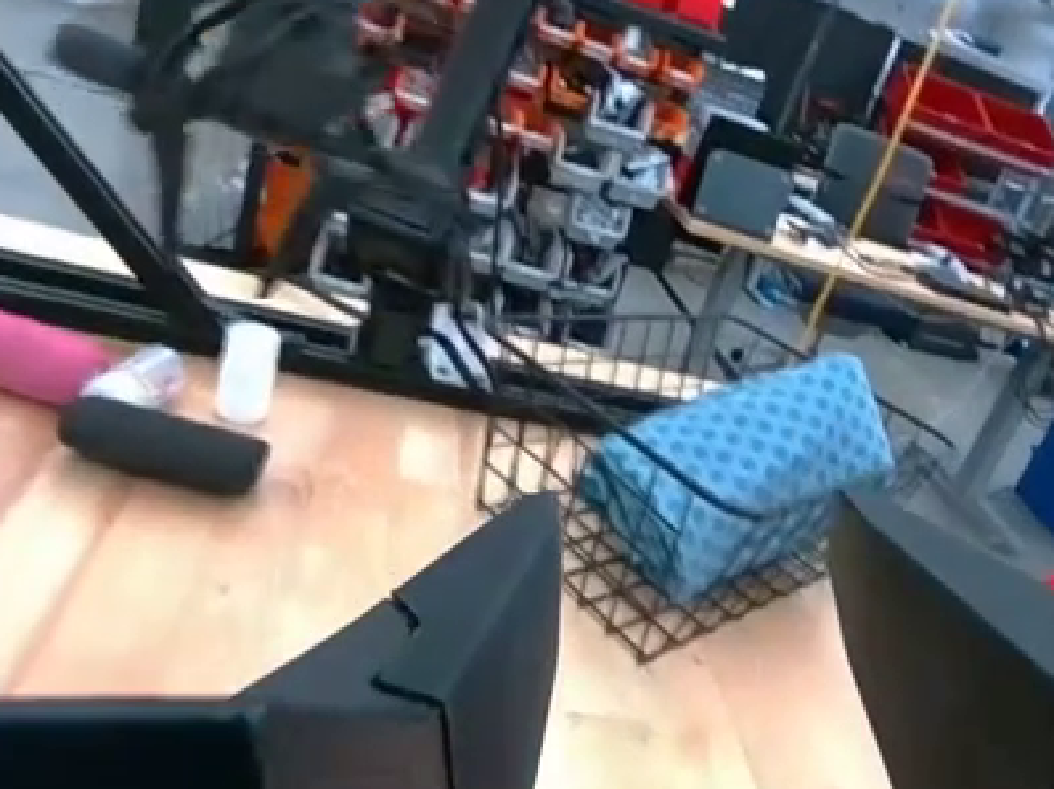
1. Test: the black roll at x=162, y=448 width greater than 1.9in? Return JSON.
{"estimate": false}
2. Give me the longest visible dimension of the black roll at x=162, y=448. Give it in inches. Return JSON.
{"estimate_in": 4}
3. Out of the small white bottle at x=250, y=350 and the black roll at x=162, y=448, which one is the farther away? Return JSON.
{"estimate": "small white bottle"}
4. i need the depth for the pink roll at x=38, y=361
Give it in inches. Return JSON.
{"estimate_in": 20}
